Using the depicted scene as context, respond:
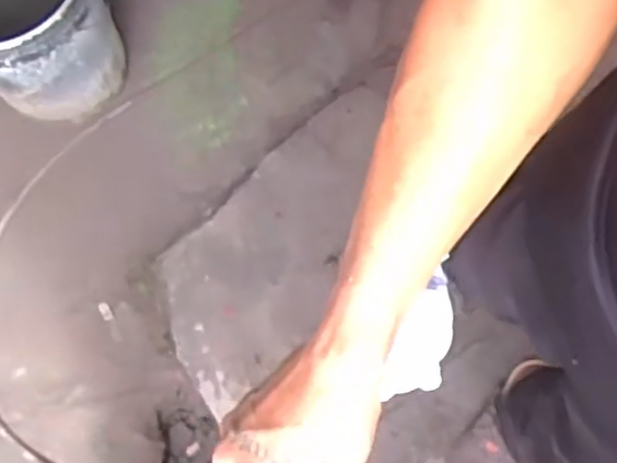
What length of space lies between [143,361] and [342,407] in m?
1.061

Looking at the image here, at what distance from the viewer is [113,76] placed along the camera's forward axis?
1.409 meters

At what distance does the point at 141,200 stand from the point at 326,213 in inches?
14.54

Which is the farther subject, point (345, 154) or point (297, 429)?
point (345, 154)

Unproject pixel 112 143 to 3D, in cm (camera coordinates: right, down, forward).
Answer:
(-38.9, -17.4, 142.6)

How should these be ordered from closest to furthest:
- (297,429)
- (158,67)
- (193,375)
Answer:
(297,429) < (193,375) < (158,67)

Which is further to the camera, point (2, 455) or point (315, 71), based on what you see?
point (315, 71)

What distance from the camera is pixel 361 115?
4.660 ft

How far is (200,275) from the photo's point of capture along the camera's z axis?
4.349ft

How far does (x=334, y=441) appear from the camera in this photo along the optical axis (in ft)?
1.233

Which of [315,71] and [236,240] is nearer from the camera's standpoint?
[236,240]

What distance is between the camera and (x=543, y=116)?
33.7 centimetres

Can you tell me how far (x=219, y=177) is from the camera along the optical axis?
146.0 cm

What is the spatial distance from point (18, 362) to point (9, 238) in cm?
23.5

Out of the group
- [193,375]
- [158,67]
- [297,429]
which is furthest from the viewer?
[158,67]

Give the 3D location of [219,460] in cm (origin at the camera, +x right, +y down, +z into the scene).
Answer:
(-4.8, 12.2, 39.3)

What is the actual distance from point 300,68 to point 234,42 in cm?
14.9

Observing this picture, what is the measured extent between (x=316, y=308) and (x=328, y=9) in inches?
26.23

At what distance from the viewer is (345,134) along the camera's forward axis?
1.410 meters

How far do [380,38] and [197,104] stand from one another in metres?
0.402

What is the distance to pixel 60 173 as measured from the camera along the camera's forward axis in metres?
1.400

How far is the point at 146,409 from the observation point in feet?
4.463

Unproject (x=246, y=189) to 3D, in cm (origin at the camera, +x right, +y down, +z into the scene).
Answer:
(-11.8, -8.0, 137.8)
